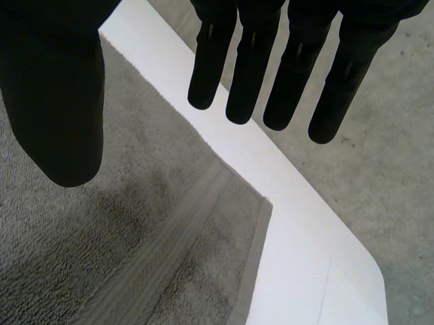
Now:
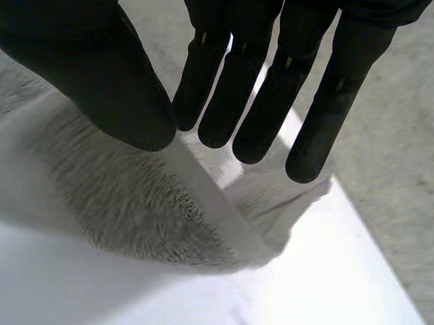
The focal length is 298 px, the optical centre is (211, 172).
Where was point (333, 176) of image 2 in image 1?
[276, 147]
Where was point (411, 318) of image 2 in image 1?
[356, 249]
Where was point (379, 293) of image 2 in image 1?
[328, 235]
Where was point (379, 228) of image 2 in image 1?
[321, 183]
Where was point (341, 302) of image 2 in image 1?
[298, 247]
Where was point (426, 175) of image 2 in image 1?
[348, 132]
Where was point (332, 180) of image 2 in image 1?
[276, 151]
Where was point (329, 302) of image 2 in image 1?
[289, 249]
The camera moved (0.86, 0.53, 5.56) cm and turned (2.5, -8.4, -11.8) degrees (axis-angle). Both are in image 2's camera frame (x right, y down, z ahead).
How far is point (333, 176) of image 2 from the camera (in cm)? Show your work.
Match in image 1: (276, 147)
Lens distortion: small
Corrected for the turn = (276, 147) rotated by (-2.5, 8.4, 11.8) degrees = (326, 178)
Disparity in x = 326 - 333 = -7 px, too small to triangulate
Depth ~ 51.7 cm
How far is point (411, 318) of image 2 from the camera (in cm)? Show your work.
Match in image 1: (356, 249)
Lens distortion: small
Corrected for the turn = (356, 249) rotated by (-2.5, 8.4, 11.8) degrees = (394, 306)
Disparity in x = 394 - 411 = -17 px
Pixels from centre = 394 - 211 = 183 px
Depth = (focal length * move right - pixels from centre * move ahead) / disparity = (298 * 0.86 - 183 * 5.56) / (-17) = (256.28 - 1017.48) / (-17) = -761.2 / (-17) = 44.8 cm
